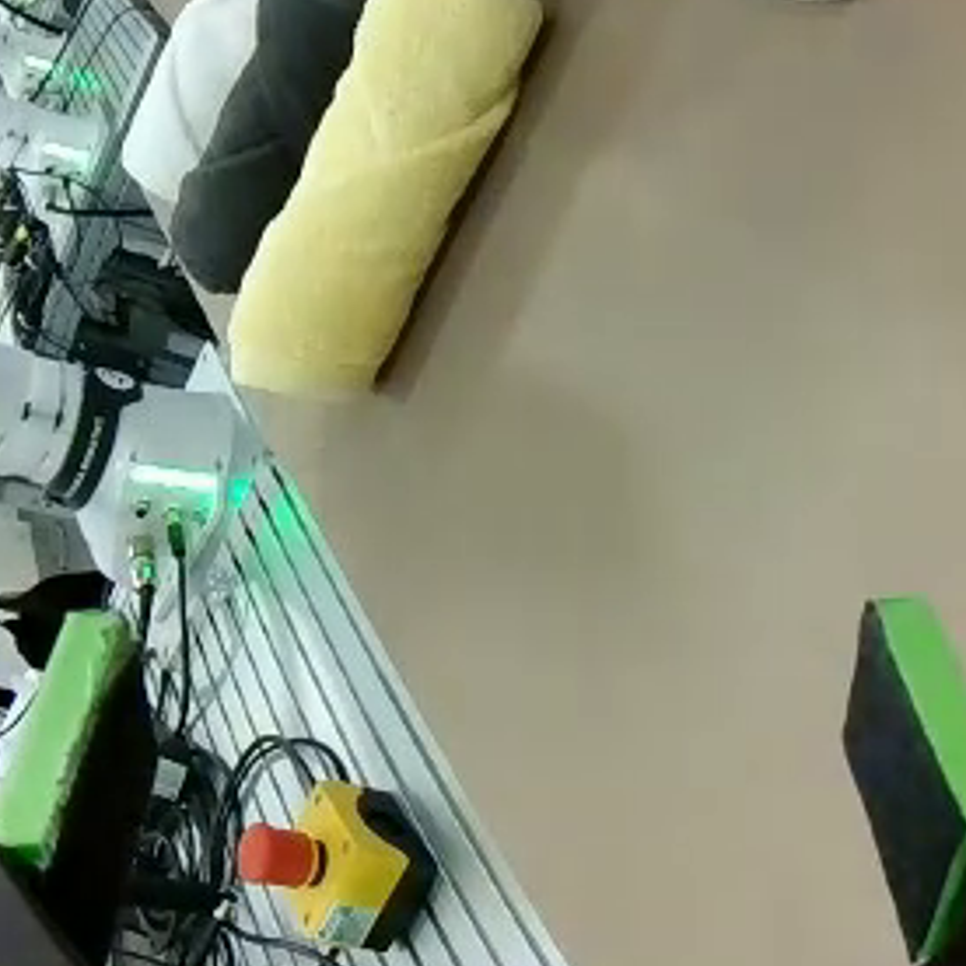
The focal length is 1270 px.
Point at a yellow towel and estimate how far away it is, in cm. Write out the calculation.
Location: (425, 99)
Endpoints: (309, 150), (450, 213)
Size in pixels = √((450 - 309)² + (213 - 150)²) = 154 px
Actual size ≈ 7.2 cm
Distance = focal length · actual size / size in pixels = 1270 · 7.2 / 154 = 59.4 cm
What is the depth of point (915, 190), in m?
0.370
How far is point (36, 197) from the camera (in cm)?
210.5
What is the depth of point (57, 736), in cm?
11.3
